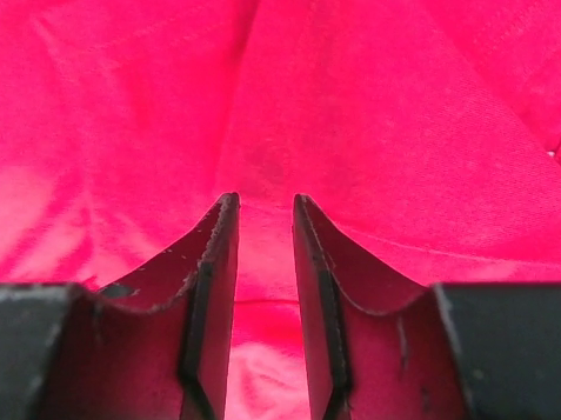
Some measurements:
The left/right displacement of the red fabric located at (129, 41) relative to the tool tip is 0.042 m left.
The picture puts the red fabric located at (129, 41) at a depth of 0.146 m.
